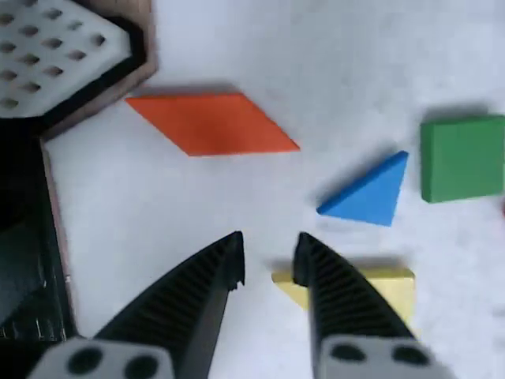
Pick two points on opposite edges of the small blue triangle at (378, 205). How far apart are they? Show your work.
Actual span ≈ 2.7 cm
Edge pixels: (359, 178), (391, 224)
Span in pixels = √((391 − 359)² + (224 − 178)²) = 56 px
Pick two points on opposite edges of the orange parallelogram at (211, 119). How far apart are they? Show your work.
Actual span ≈ 2.5 cm
Edge pixels: (211, 94), (213, 154)
Span in pixels = √((213 − 211)² + (154 − 94)²) = 60 px
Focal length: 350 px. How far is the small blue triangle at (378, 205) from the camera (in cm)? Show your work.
Depth = focal length × actual span / span in pixels = 350 × 2.7 / 56 = 16.9 cm
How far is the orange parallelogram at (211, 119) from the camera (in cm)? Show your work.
Depth = focal length × actual span / span in pixels = 350 × 2.5 / 60 = 14.6 cm
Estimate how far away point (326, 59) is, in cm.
15.2
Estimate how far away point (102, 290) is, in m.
0.172
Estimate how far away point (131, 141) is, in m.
0.155
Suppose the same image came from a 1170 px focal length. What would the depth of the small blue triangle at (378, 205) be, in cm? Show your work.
Depth = focal length × actual span / span in pixels = 1170 × 2.7 / 56 = 56.4 cm
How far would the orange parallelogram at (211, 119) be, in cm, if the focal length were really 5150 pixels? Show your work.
Depth = focal length × actual span / span in pixels = 5150 × 2.5 / 60 = 214.6 cm
